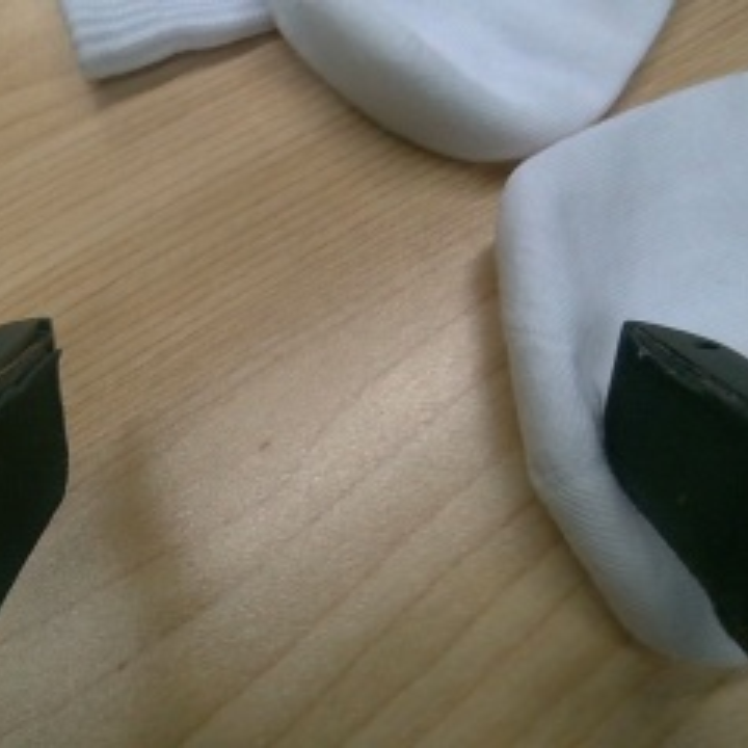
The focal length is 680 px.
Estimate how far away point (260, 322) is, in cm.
12.1
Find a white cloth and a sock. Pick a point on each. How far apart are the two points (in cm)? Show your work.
White cloth: at (132, 32), depth ≈ 13.7 cm
Sock: at (733, 219), depth ≈ 11.9 cm
Difference in the image plane ≈ 11.8 cm
Depth difference = 13.7 − 11.9 = 1.8 cm
Total distance = √(difference in the image plane² + depth difference²) = √(11.8² + 1.8²) = 11.9 cm
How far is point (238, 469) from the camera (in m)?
0.112
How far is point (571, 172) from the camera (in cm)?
11.1
